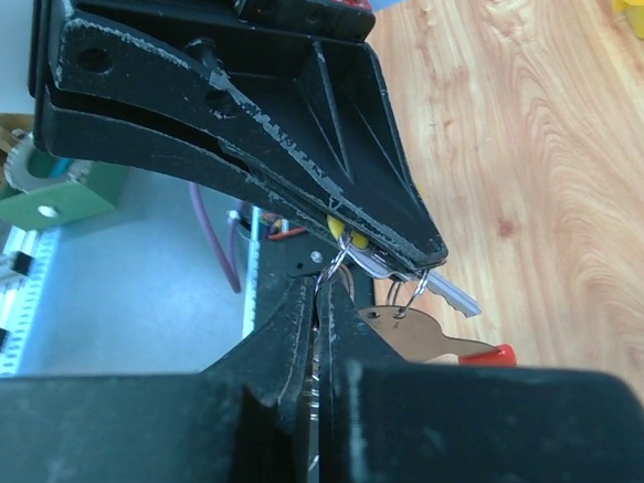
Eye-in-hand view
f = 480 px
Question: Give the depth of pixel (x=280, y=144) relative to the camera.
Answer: 5.3in

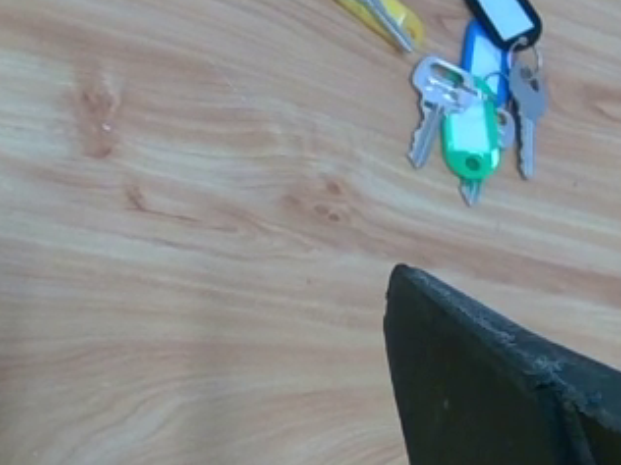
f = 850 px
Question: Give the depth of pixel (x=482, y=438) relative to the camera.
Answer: 4.4in

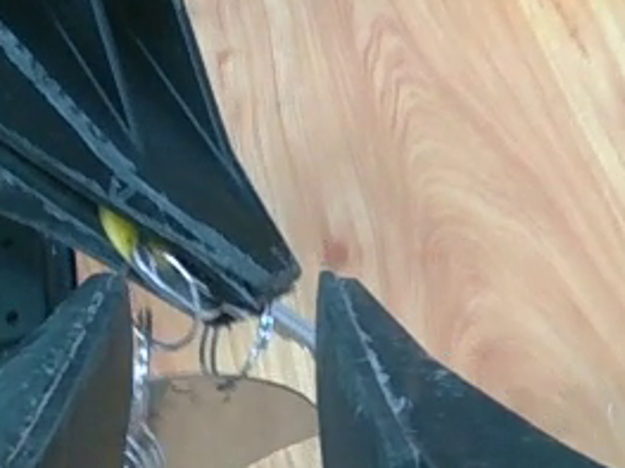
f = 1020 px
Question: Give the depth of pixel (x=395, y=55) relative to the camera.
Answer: 19.5in

